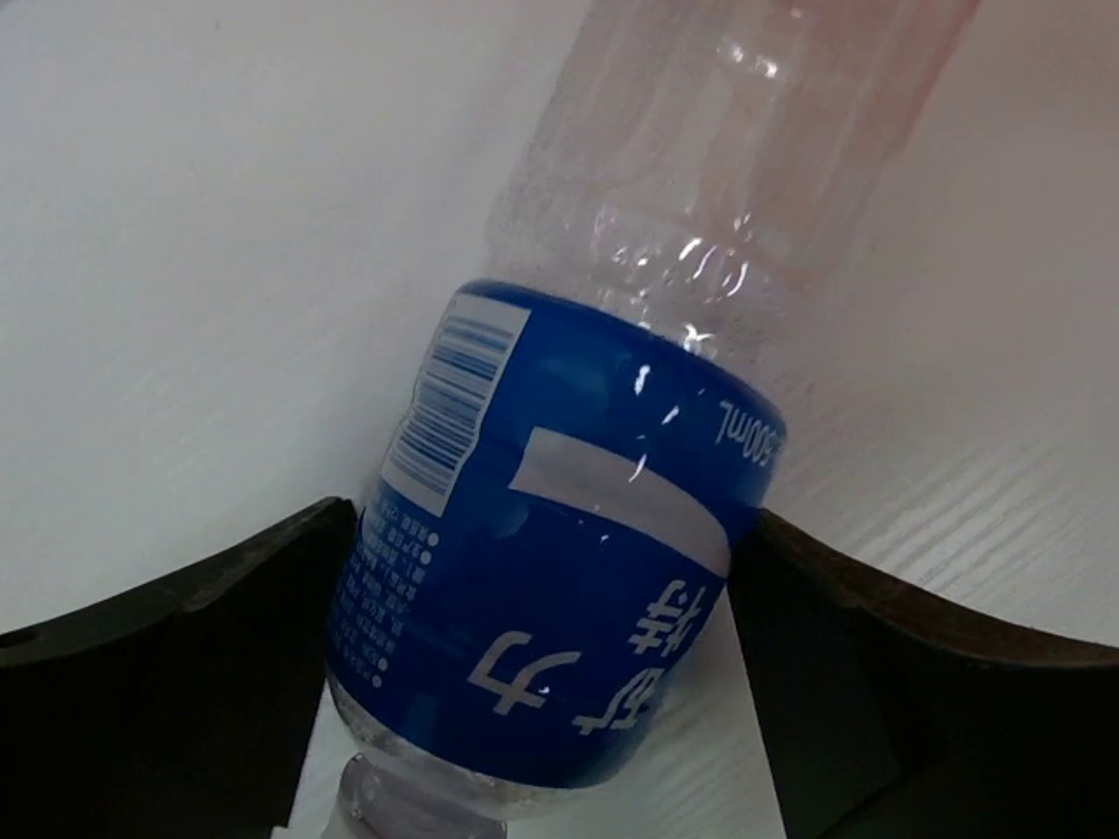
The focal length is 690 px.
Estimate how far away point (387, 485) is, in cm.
10.8
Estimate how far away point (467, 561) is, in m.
0.096
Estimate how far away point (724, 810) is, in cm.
14.7
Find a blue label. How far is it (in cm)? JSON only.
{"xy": [577, 471], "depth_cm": 9.3}
